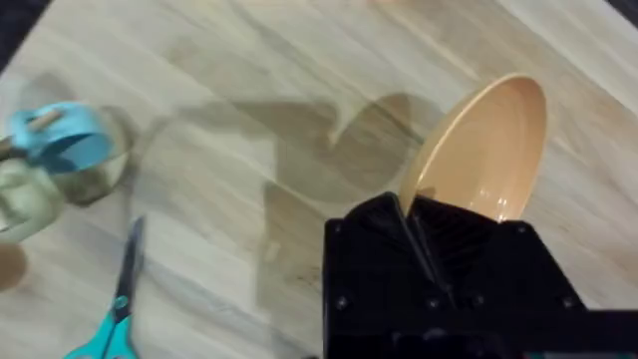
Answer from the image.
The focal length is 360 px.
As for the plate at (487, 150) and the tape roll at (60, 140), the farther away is the tape roll.
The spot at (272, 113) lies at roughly 40cm from the camera.
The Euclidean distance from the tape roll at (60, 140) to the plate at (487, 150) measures 31cm.
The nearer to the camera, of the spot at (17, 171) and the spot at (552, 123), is the spot at (17, 171).
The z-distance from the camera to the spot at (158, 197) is 39cm.
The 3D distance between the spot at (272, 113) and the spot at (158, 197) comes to 15cm.
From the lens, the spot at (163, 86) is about 38cm away.
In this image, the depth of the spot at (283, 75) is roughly 40cm.
